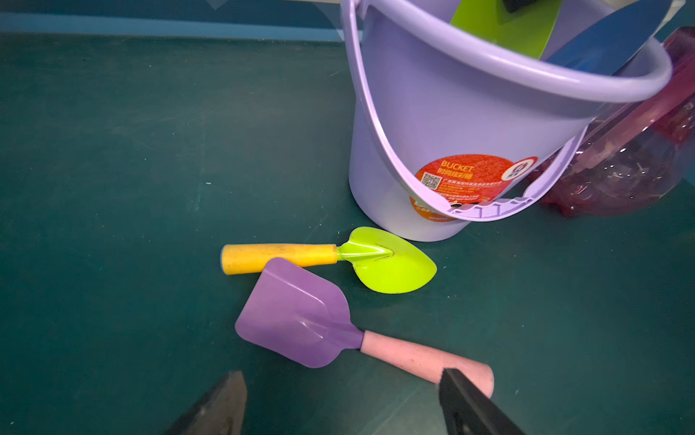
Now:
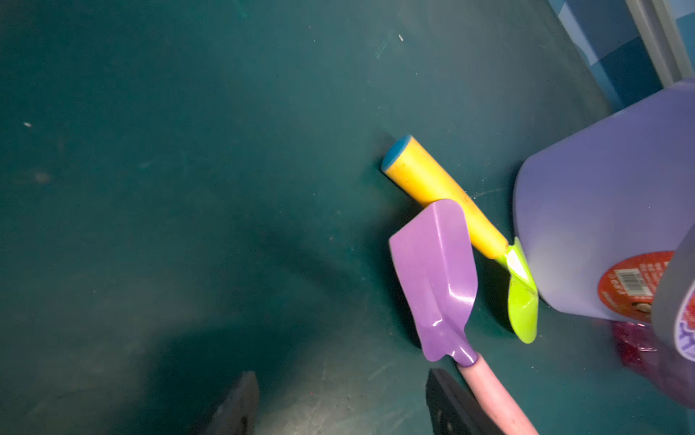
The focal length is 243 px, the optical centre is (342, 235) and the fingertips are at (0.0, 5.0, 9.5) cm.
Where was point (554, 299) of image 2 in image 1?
[427, 237]
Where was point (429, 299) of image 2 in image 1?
[306, 324]
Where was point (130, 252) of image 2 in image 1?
out of view
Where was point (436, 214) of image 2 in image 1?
[270, 272]
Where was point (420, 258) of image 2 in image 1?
[279, 306]
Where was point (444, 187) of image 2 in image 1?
[262, 255]
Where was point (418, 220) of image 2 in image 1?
[258, 286]
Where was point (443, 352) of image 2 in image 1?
[338, 350]
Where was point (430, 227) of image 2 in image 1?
[272, 282]
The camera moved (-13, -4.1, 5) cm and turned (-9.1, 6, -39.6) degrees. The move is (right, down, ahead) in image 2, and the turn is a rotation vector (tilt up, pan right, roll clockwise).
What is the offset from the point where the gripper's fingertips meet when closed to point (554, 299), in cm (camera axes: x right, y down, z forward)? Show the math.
Match in image 1: (427, 237)
Lens distortion: small
With the camera's turn undone = (427, 237) rotated by (9.1, -6, 39.6) degrees = (393, 246)
Parallax in x = 393 - 554 = -161 px
Pixels from centre = 393 - 342 = 51 px
Depth = (focal length × move right - pixels from centre × move ahead) / parallax = (243 × (-13) - 51 × 5) / (-161) = (-3159 - 255) / (-161) = -3414 / (-161) = 21.2 cm
Right of the camera ≈ 18.5 cm
Down from the camera ≈ 5.2 cm
Offset = (right, down, depth) - fingertips = (18.5, 5.2, 21.2) - (0.0, 5.0, 9.5) = (18.5, 0.2, 11.7) cm
Is that point where the fingertips would close? no
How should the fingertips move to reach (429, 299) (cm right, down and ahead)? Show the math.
Match in image 1: (306, 324)
Lens distortion: small
With the camera's turn undone = (306, 324) rotated by (9.1, -6, 39.6) degrees = (247, 236)
Parallax in x = 247 - 429 = -182 px
Pixels from centre = 247 - 342 = -95 px
Depth = (focal length × move right - pixels from centre × move ahead) / parallax = (243 × (-13) - (-95) × 5) / (-182) = (-3159 - (-475)) / (-182) = -2684 / (-182) = 14.7 cm
Right of the camera ≈ 5.2 cm
Down from the camera ≈ 3.6 cm
Offset = (right, down, depth) - fingertips = (5.2, 3.6, 14.7) - (0.0, 5.0, 9.5) = (5.2, -1.4, 5.2) cm
Is that point where the fingertips would close? no
